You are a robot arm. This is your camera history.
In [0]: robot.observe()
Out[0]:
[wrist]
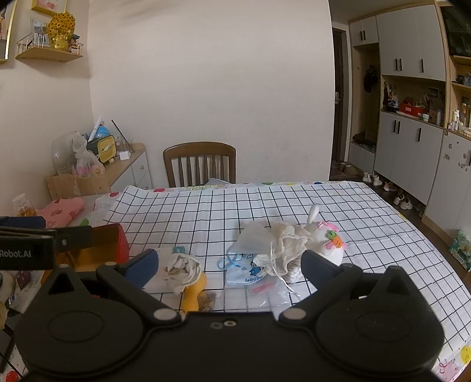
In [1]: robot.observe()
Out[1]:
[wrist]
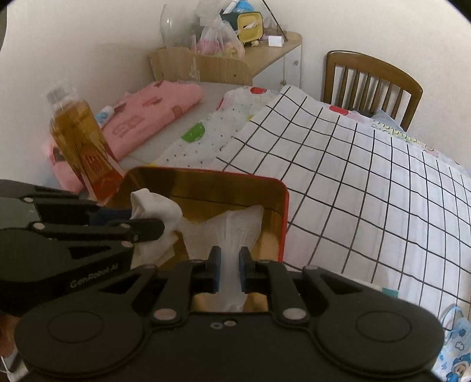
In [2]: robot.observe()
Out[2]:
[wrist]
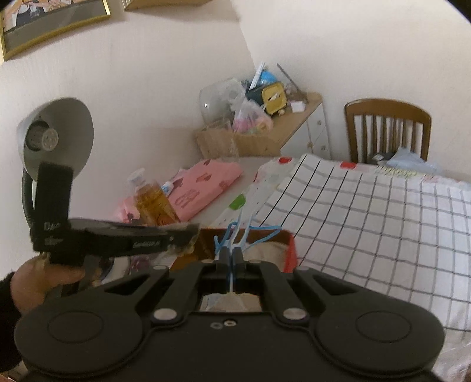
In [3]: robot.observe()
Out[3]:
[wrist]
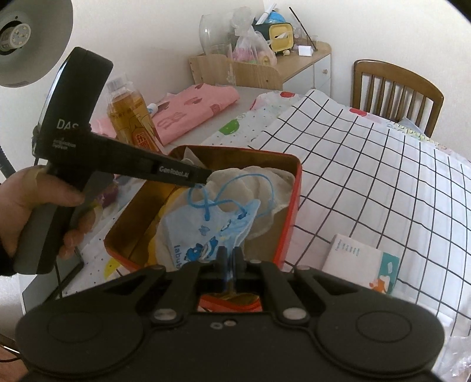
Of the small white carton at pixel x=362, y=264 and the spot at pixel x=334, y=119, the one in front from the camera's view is the small white carton at pixel x=362, y=264.
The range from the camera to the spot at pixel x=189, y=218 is 217 millimetres.
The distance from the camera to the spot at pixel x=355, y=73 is 769 millimetres.
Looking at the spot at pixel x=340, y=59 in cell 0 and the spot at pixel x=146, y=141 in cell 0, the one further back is the spot at pixel x=340, y=59 in cell 0.
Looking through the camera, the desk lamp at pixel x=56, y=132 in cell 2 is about 252 millimetres away.
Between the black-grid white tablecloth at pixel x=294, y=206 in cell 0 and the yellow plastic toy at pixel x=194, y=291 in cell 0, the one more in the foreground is the yellow plastic toy.
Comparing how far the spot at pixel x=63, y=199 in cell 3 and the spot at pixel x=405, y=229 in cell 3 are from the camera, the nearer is the spot at pixel x=63, y=199 in cell 3.
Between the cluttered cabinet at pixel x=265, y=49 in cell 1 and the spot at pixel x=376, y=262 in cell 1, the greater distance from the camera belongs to the cluttered cabinet at pixel x=265, y=49 in cell 1.
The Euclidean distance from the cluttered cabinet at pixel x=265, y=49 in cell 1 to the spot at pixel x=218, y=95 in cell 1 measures 378 millimetres.
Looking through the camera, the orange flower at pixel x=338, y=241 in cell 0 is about 350 millimetres away.
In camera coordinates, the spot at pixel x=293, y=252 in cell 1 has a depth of 227 millimetres.
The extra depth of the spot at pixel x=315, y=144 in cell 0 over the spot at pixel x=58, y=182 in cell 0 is 704 millimetres.
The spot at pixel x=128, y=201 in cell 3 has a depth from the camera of 349 millimetres.
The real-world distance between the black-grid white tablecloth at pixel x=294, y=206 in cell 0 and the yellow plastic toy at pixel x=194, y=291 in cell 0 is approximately 408 millimetres.
